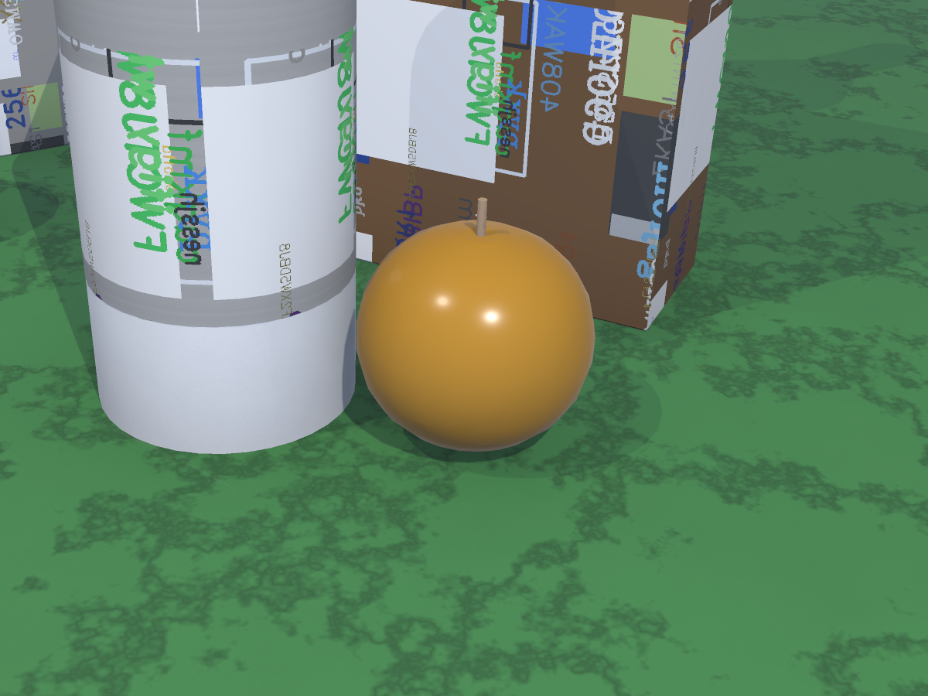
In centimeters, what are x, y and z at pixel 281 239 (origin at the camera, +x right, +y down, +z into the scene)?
(-4.7, -2.8, 32.8)

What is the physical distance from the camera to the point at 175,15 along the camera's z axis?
0.960ft

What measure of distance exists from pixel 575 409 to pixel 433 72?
12.2 cm

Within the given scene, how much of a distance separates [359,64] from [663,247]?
0.12 metres

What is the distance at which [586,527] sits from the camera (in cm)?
33.2

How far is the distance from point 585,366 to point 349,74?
99mm

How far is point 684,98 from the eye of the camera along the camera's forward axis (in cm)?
39.4

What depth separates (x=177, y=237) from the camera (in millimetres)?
320

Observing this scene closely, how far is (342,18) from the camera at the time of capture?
1.044 ft

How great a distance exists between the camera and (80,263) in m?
0.45

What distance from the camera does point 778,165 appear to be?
1.851 feet

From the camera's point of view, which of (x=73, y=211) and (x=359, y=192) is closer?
(x=359, y=192)

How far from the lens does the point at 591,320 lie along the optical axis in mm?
347

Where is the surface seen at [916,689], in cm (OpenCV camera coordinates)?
(10.1, 7.6, 28.5)

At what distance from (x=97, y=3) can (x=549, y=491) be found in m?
0.17

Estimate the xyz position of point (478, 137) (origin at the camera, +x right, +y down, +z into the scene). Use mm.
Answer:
(5, -69, 420)

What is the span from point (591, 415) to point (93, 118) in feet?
0.54

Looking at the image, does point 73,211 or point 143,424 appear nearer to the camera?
point 143,424

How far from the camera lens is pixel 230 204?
31.7cm

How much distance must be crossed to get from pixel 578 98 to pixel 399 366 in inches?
4.70

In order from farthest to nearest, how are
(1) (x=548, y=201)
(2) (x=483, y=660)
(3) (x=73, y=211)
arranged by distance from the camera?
1. (3) (x=73, y=211)
2. (1) (x=548, y=201)
3. (2) (x=483, y=660)

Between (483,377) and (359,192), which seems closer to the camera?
(483,377)

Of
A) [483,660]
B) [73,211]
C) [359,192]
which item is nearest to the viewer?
[483,660]
